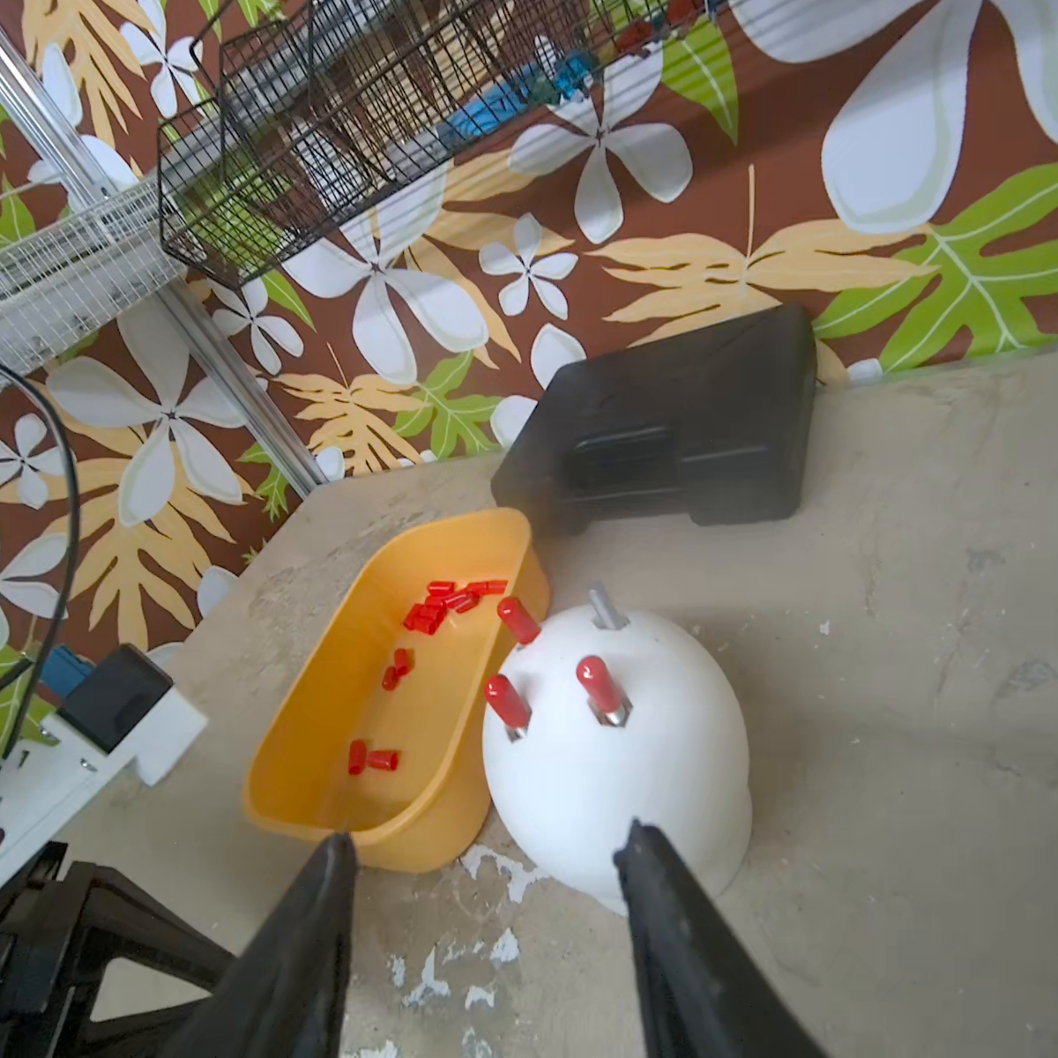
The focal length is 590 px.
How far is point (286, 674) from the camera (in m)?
0.566
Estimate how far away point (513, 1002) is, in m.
0.277
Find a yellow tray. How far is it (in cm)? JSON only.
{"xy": [415, 809], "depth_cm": 29.4}
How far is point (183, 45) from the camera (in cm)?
55.6
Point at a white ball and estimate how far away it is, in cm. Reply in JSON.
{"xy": [580, 777], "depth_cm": 22.0}
